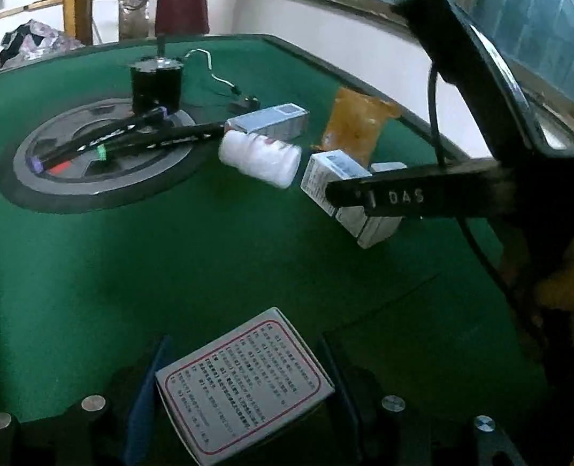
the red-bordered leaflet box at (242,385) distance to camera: 8 cm
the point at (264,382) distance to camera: 8 cm
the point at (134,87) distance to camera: 29 cm
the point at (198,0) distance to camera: 96 cm
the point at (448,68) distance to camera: 12 cm
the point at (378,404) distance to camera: 7 cm
